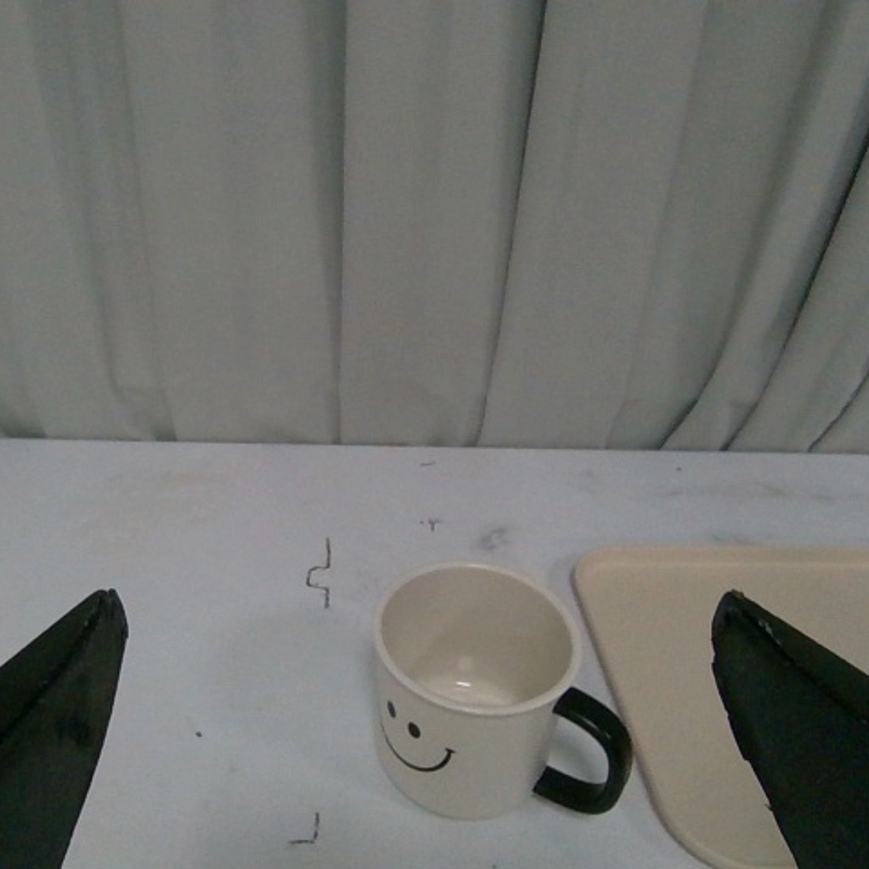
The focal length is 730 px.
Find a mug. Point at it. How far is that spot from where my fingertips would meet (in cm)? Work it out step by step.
Where the fingertips would meet: at (401, 597), depth ≈ 10.2 cm
Mug: at (477, 647), depth ≈ 39.5 cm
Ahead = object depth - fingertip depth = 39.5 - 10.2 = 29.3 cm
Right of the fingertips ≈ 6.7 cm
Down from the fingertips ≈ 8.9 cm
Straight-line distance = sqrt(ahead^2 + right^2 + down^2) = sqrt(29.3^2 + 6.7^2 + 8.9^2) = 31.3 cm
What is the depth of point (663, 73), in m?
0.441
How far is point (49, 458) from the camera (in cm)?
61.6
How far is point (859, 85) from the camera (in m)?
0.444
